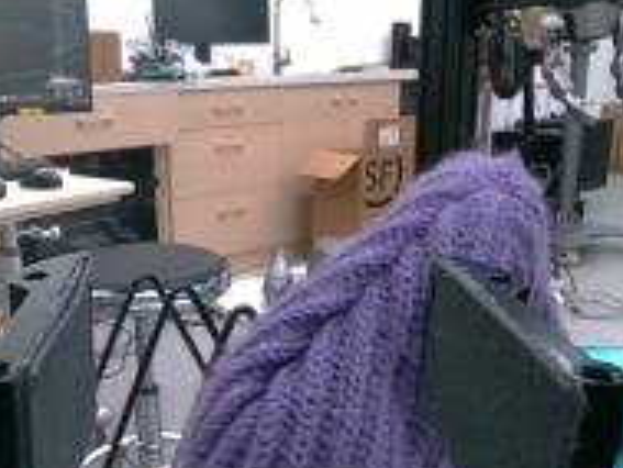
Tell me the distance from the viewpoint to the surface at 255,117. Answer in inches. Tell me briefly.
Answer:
The camera is separated from the surface at 255,117 by 118.8 in.
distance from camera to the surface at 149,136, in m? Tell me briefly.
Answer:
The range from the camera to the surface at 149,136 is 2.662 m.
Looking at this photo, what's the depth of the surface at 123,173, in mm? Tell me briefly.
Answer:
Relative to the camera, the surface at 123,173 sits at a depth of 2714 mm.
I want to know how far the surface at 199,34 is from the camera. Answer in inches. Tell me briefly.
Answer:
From the lens, the surface at 199,34 is about 127.4 in away.
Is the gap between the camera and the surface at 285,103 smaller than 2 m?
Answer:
no
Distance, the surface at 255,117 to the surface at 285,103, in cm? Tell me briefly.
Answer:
The 3D distance between the surface at 255,117 and the surface at 285,103 comes to 17.4 cm.
